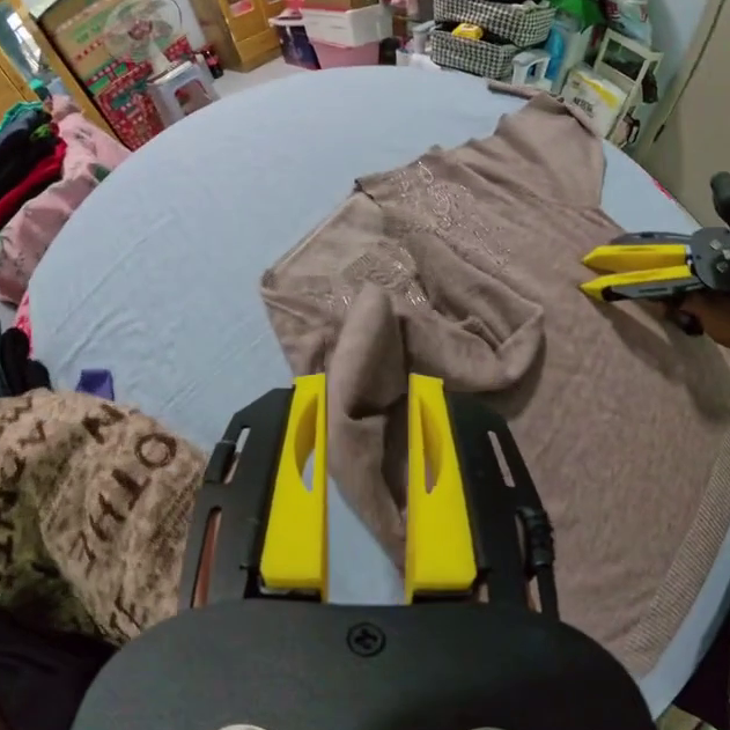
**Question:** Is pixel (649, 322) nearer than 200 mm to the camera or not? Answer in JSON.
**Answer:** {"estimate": false}

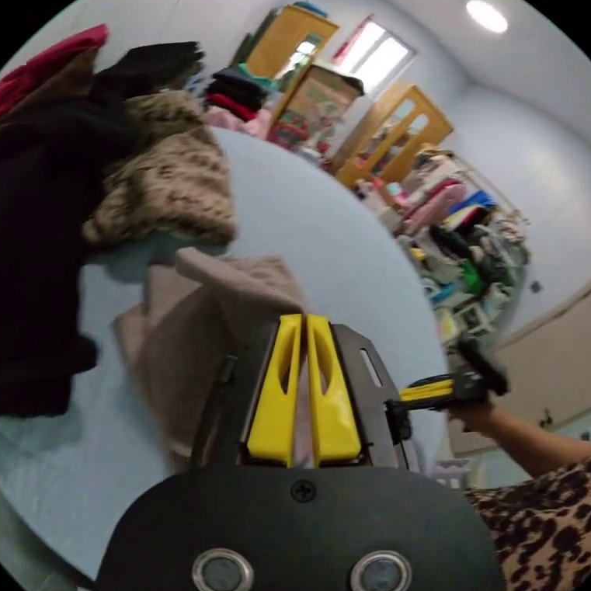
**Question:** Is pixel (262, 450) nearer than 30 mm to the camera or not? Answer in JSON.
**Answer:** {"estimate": false}

